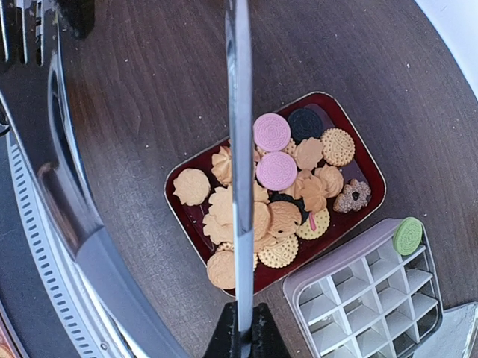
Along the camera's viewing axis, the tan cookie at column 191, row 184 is twenty-seven centimetres out.
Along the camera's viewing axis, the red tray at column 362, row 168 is thirty centimetres out.
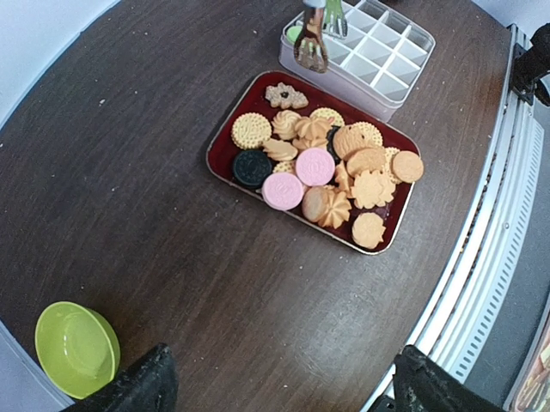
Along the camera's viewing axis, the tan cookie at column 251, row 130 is thirty-three centimetres out.
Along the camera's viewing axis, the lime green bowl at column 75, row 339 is twenty-seven centimetres out.
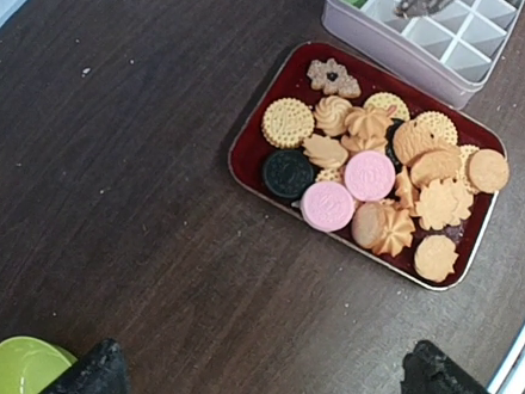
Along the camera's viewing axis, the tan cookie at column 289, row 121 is thirty-seven centimetres out.
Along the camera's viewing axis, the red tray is thirty-seven centimetres out.
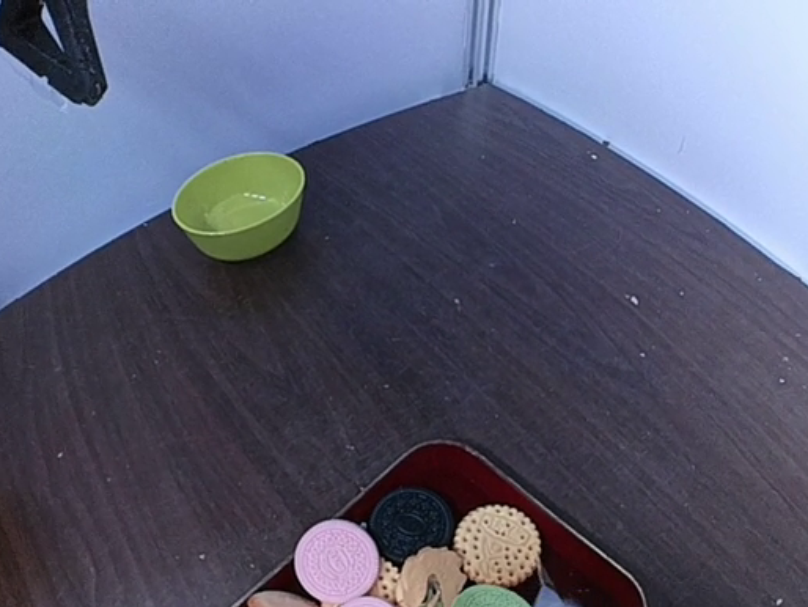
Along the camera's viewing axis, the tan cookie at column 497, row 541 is twenty-eight centimetres out.
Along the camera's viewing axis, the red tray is thirty-one centimetres out.
